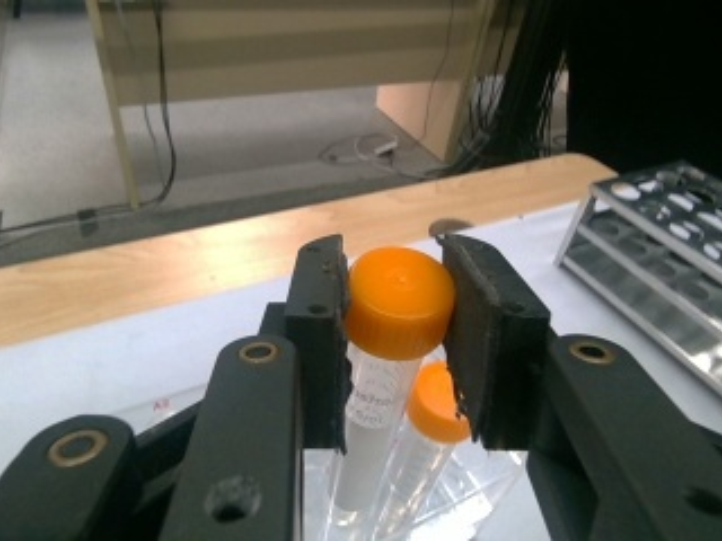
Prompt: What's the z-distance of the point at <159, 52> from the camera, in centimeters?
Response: 122.1 cm.

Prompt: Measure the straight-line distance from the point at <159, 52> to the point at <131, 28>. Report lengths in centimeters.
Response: 8.0 cm.

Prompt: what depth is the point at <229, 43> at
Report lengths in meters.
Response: 1.294 m.

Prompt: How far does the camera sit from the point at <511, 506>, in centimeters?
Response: 23.7 cm.

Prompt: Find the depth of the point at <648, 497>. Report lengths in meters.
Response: 0.048 m.

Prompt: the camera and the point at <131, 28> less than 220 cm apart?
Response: Yes.

